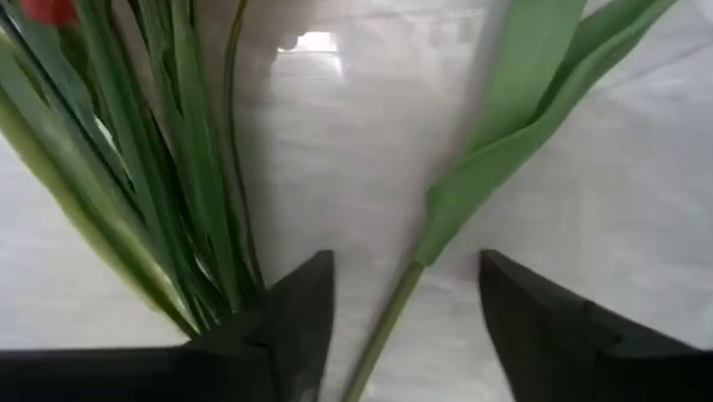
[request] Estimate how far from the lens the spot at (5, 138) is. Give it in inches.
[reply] 4.3 inches
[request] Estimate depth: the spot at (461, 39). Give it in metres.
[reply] 0.097 metres
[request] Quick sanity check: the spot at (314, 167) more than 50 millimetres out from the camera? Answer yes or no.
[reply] yes
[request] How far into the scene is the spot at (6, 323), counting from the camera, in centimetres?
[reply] 12.1 centimetres
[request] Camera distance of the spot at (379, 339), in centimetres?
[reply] 11.2 centimetres
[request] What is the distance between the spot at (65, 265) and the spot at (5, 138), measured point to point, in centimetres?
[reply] 3.9 centimetres
